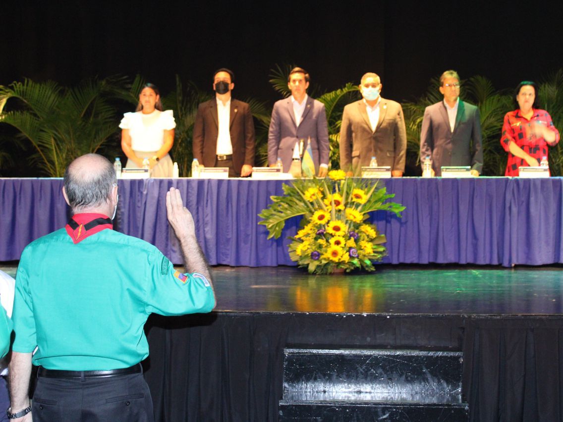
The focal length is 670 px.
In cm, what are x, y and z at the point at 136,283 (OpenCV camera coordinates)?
(-37, 18, 168)

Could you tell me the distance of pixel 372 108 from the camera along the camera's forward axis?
17.6 feet

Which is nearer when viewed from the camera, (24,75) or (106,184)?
(106,184)

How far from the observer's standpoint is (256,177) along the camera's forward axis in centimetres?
468

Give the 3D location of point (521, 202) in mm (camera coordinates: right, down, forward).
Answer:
(1644, -59, 4542)

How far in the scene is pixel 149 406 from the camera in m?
1.76

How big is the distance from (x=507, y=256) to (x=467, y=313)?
182 cm

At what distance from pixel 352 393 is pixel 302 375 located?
22cm

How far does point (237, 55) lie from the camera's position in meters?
7.63

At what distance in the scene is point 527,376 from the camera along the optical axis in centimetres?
290

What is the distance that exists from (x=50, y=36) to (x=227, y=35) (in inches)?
81.8

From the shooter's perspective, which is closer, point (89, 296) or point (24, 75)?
point (89, 296)

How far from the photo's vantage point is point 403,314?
290cm

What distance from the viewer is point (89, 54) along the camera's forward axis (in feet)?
25.5

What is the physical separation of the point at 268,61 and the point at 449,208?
3699 millimetres

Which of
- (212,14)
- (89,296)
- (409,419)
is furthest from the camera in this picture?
(212,14)

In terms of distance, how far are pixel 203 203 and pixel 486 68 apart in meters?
4.28

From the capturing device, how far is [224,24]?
7.61m

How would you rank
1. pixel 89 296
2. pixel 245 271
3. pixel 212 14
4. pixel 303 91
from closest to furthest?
pixel 89 296
pixel 245 271
pixel 303 91
pixel 212 14

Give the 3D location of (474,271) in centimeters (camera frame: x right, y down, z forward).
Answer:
(131, 41, 448)

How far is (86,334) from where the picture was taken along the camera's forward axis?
1681 millimetres

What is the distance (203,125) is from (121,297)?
3998mm

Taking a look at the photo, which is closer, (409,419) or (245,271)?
(409,419)
